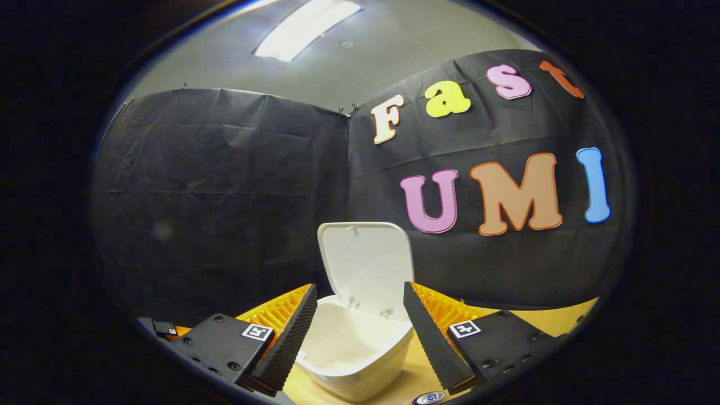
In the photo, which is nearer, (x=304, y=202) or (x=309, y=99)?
(x=304, y=202)

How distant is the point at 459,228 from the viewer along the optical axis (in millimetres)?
644

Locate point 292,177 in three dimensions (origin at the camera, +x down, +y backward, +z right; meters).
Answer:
(-0.322, -1.139, -0.418)

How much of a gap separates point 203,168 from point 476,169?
4.754ft

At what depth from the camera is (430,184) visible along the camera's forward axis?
0.759 metres

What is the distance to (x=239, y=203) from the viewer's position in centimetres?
101.1

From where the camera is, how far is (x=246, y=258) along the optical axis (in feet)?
3.308

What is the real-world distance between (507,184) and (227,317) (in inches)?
29.84

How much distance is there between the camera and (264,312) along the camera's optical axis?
0.091m

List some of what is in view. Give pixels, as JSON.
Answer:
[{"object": "pop can", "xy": [430, 398]}, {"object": "bin", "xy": [354, 349]}]

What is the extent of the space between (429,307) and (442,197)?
710mm

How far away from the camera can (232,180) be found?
0.980m

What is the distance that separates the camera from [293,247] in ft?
3.534

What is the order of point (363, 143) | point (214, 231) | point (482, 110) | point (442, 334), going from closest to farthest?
point (442, 334) → point (482, 110) → point (214, 231) → point (363, 143)

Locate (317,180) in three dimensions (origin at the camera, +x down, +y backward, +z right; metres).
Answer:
(-0.307, -1.213, -0.259)

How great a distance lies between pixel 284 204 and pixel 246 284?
2.144ft

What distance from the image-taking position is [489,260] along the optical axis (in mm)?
531

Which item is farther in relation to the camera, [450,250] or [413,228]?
[413,228]
